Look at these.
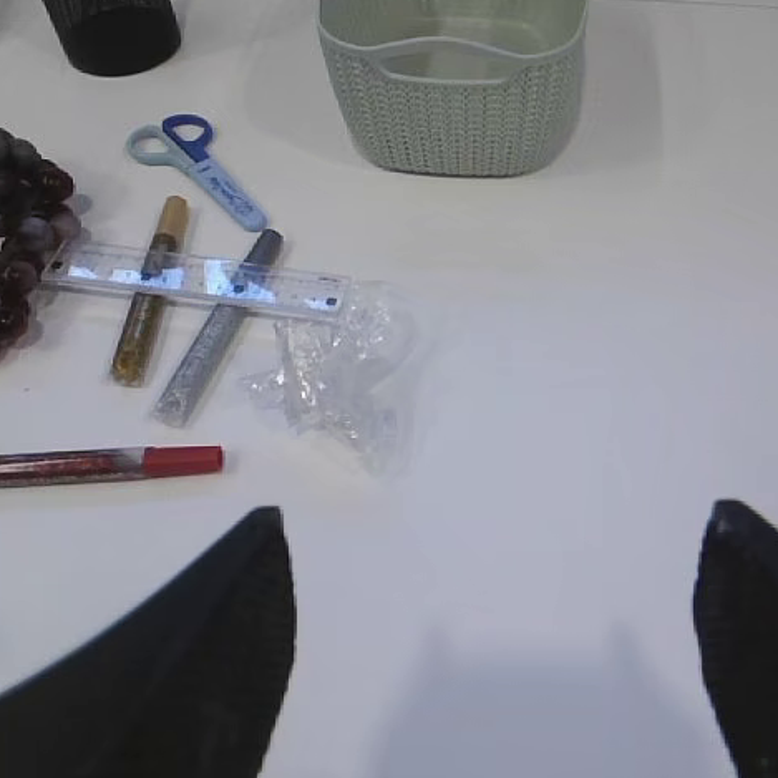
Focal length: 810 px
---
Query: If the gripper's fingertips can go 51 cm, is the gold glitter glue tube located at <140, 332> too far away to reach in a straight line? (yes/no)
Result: no
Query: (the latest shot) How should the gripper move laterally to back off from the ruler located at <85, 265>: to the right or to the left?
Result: right
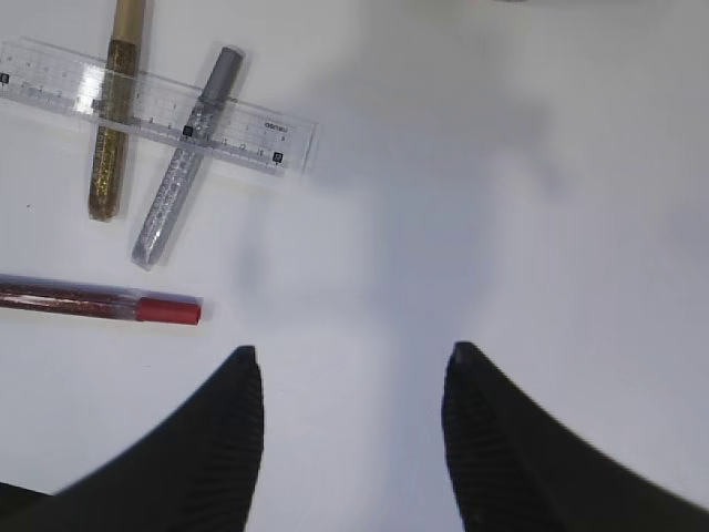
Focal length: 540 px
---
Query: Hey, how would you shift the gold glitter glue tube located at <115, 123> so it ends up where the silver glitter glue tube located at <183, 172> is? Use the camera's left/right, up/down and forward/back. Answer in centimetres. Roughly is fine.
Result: right by 3 cm, then down by 3 cm, then forward by 1 cm
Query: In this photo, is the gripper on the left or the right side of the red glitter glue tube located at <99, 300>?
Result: right
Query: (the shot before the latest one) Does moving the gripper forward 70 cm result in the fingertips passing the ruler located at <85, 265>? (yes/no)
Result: yes
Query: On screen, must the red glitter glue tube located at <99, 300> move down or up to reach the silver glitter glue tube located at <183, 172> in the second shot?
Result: up
